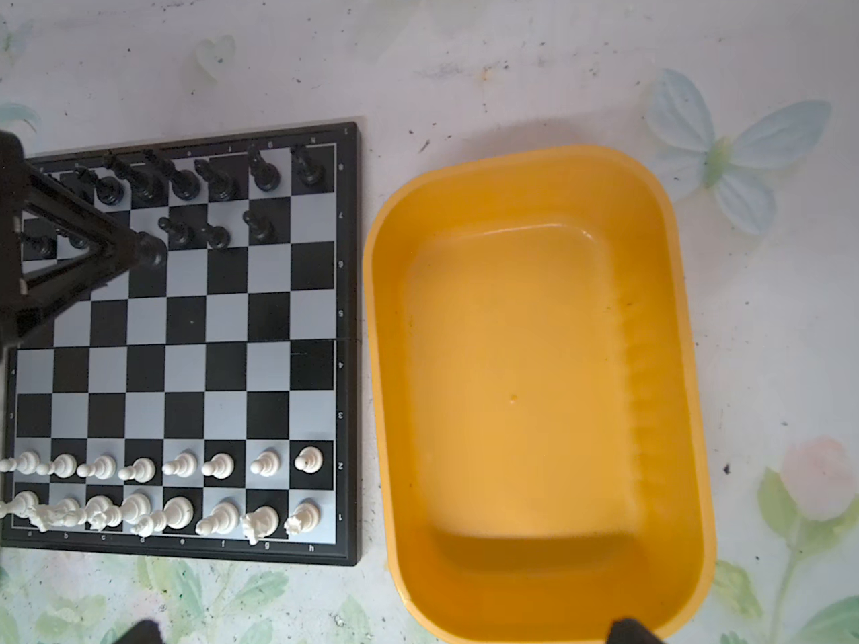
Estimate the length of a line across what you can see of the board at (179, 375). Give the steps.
Actual size ≈ 28.1 cm
Edges: (179, 555), (181, 142)
Size in the image = √((181 - 179)² + (555 - 142)²) = 413 px
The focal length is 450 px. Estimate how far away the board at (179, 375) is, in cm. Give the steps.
Distance = focal length × actual size / size in the image = 450 × 28.1 / 413 = 30.6 cm
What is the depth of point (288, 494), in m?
0.310
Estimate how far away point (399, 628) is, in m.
0.310
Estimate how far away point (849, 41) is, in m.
0.280
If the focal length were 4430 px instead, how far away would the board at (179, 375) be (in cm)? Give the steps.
Distance = focal length × actual size / size in the image = 4430 × 28.1 / 413 = 301.4 cm
